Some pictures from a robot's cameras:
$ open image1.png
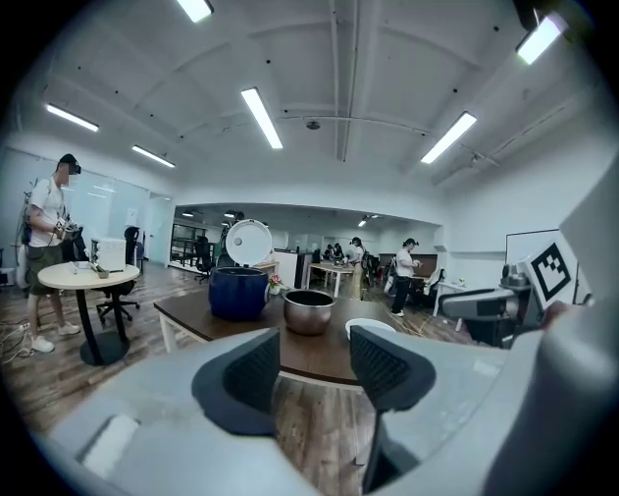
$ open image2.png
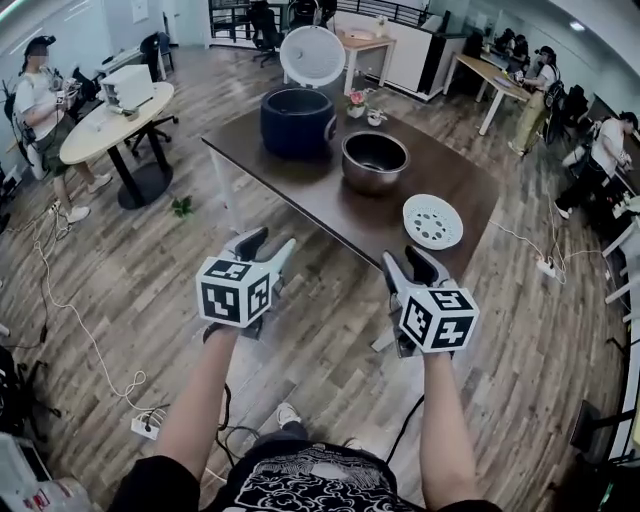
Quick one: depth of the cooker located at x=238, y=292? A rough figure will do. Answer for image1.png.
2 ft
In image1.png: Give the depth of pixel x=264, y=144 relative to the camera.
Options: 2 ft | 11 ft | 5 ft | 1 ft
11 ft
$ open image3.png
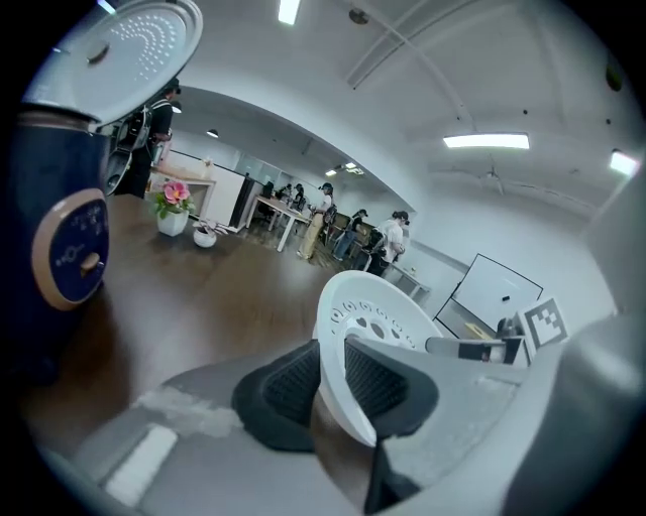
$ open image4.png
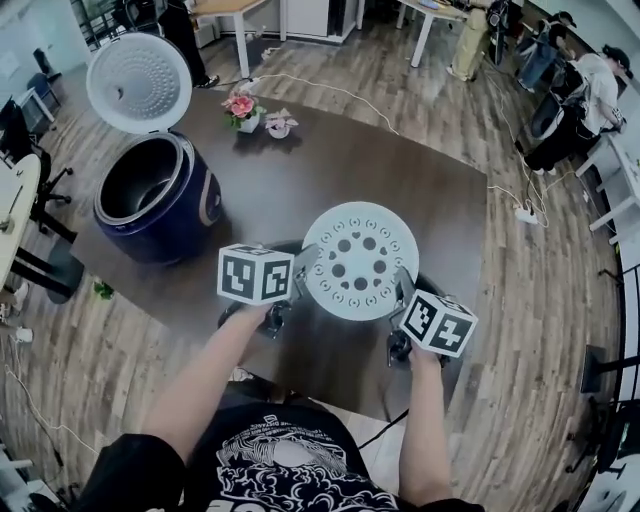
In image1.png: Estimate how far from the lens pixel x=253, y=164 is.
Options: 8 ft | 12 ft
12 ft
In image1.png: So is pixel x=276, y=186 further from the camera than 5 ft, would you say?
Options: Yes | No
Yes
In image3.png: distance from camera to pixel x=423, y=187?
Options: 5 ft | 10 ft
10 ft
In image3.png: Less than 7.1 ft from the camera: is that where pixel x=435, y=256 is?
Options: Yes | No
No
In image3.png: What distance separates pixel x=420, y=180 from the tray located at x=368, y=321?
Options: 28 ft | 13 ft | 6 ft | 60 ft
13 ft
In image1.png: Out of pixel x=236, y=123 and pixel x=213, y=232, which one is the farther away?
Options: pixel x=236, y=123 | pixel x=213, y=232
pixel x=213, y=232
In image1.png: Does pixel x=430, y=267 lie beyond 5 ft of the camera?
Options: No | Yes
Yes
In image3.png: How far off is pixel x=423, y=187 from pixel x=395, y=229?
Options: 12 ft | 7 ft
7 ft
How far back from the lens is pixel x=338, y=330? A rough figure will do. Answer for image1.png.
2 ft
